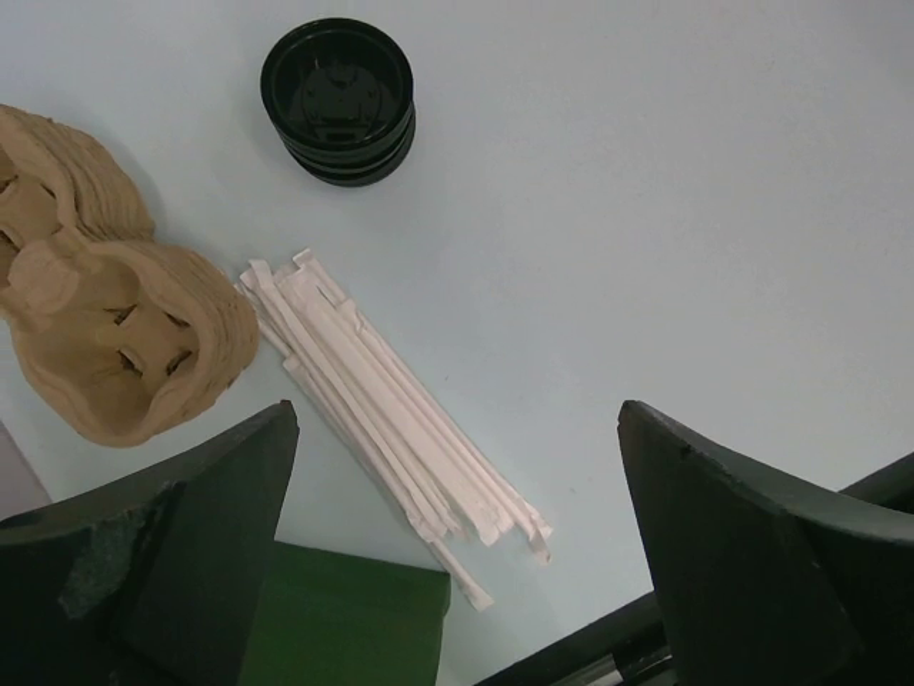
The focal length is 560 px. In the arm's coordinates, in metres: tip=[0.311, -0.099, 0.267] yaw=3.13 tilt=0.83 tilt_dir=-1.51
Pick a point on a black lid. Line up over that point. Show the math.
Black lid: pixel (334, 77)
Going straight down, the gripper lands at: (486, 354)
Error right in the image ≈ -0.092 m
Error up in the image ≈ 0.176 m
Image right, in the arm's axes = (cos(yaw), sin(yaw)) = (cos(3.13), sin(3.13)) = (-1.000, 0.012)
Image up, in the arm's axes = (-sin(yaw), cos(yaw)) = (-0.012, -1.000)
Move = error right × image right + error up × image up = -0.092 × (-1.000, 0.012) + 0.176 × (-0.012, -1.000) = (0.090, -0.177) m
New position = tip + move = (0.311, -0.099) + (0.090, -0.177) = (0.401, -0.276) m
Distance to move = √(0.090² + (-0.177)²) = 0.199 m
Lined up before the move (within 0.02 m)? 0.199 ≥ 0.02, so no
